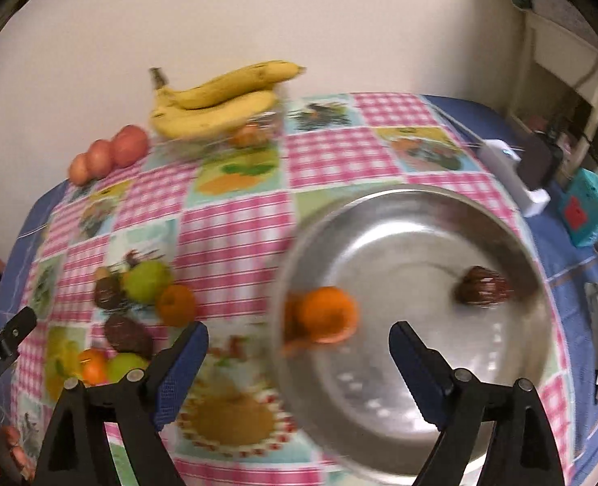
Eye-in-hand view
the depth at point x=97, y=373? Tell me briefly.
Answer:
The camera is separated from point x=97, y=373 by 152 mm.
Kindly provide the distance between point x=193, y=196 and point x=174, y=62. Tell me briefly.
Answer:
The 3D distance between point x=193, y=196 and point x=174, y=62 comes to 279 mm.
Tell me the depth offset from point x=248, y=416 to point x=174, y=62. Tell me briefly.
Answer:
Subtracting the depth of point x=248, y=416 from that of point x=174, y=62 gives 159 mm.
